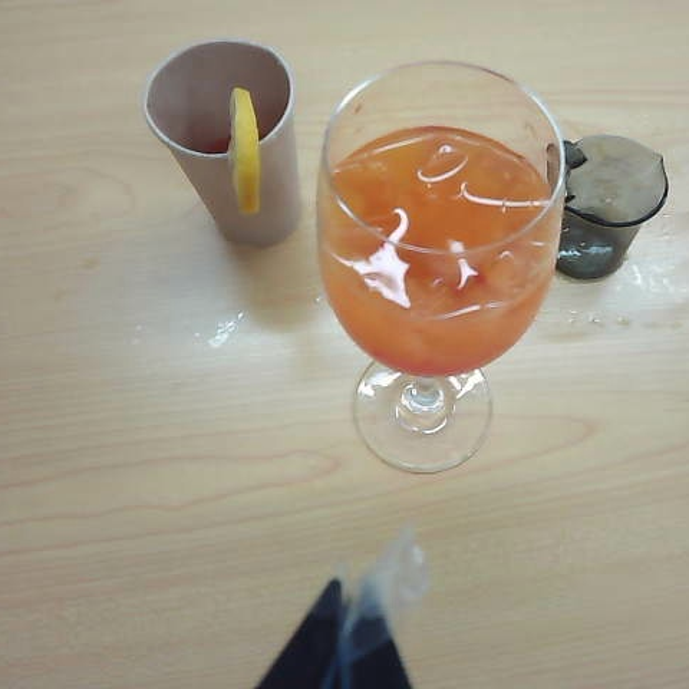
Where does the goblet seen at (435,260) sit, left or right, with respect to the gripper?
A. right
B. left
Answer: A.
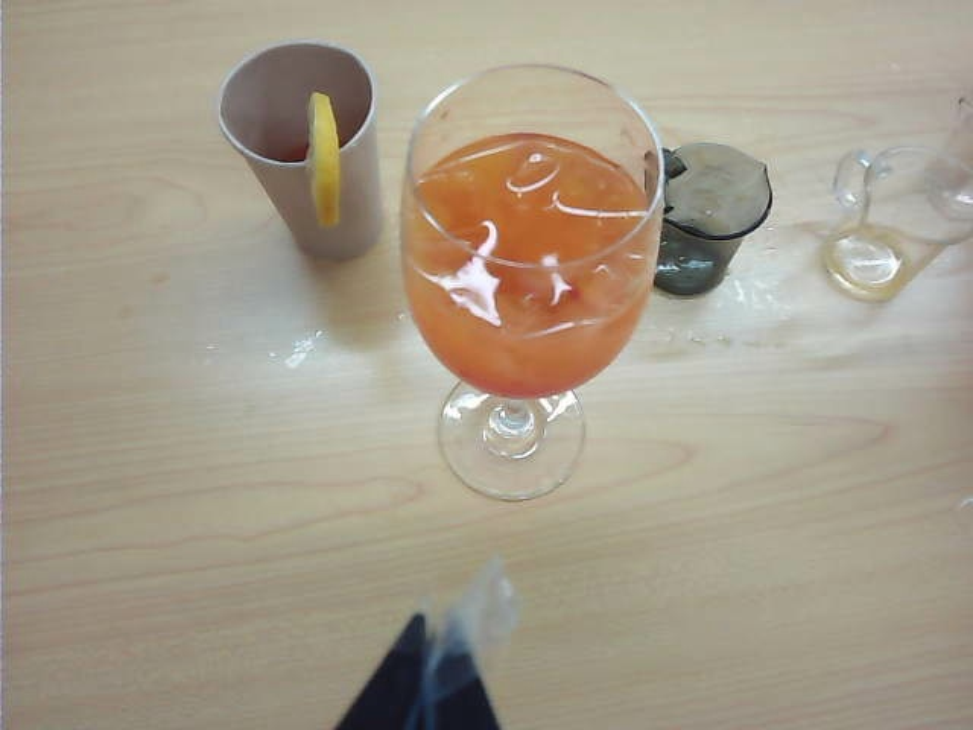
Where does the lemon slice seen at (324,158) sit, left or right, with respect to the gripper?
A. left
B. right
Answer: A.
